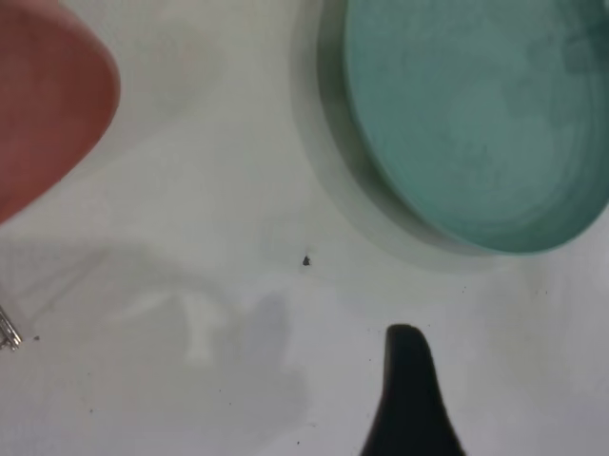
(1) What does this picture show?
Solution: It shows a white, speckled surface seen from close up, with a smooth teal item at the upper right, part of a reddish item at the upper left, and a dark finger-like shape at the bottom.
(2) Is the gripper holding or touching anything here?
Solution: The gripper doesn't appear to be holding anything.
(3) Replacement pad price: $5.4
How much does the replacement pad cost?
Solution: The replacement pad costs $5.4.
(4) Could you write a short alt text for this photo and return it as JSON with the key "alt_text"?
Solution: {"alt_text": "A teal rounded object and part of a reddish one on a scuffed white surface, with a dark blurry shape at the bottom edge"}
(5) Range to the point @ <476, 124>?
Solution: about 340 mm
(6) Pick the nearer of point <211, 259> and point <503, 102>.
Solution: point <211, 259>
